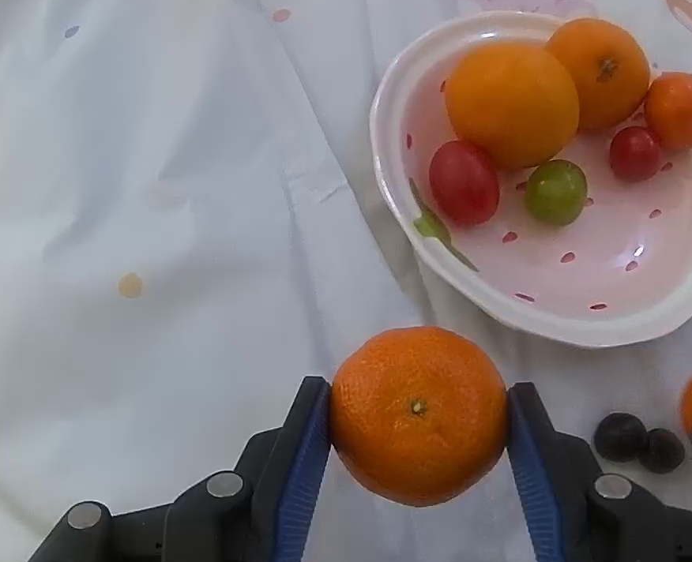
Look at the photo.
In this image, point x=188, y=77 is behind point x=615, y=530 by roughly sixteen centimetres.
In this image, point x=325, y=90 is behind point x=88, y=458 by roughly six centimetres.
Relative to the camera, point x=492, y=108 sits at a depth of nineteen centimetres.
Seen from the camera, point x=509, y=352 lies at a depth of twenty centimetres.
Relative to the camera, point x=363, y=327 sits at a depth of twenty centimetres.
